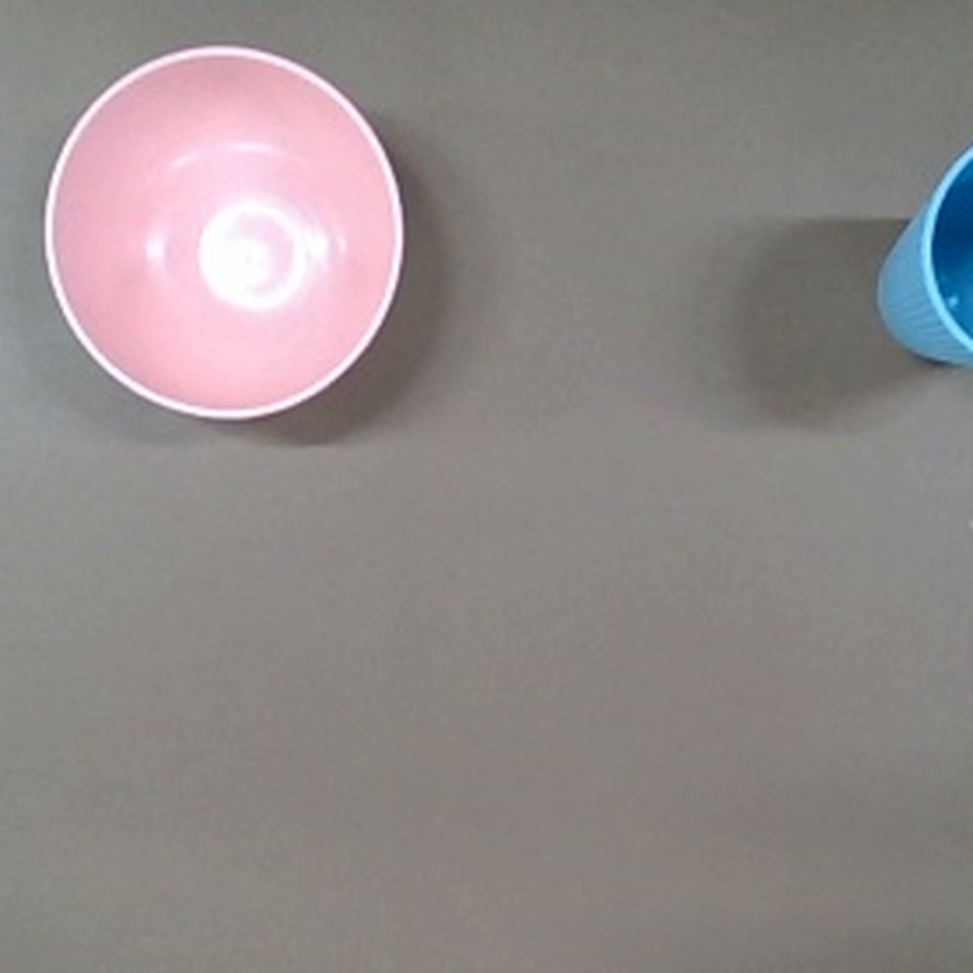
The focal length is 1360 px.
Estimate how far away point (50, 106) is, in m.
0.553
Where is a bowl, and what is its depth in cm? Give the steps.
Position in the image: (225, 204)
Opposite edges: (224, 47), (224, 418)
Span in the image = 418 - 47 = 371 px
True span ~ 13.7 cm
Distance = focal length * true span / span in the image = 1360 * 13.7 / 371 = 50.2 cm
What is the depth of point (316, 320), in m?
0.544
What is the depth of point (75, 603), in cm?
58.1
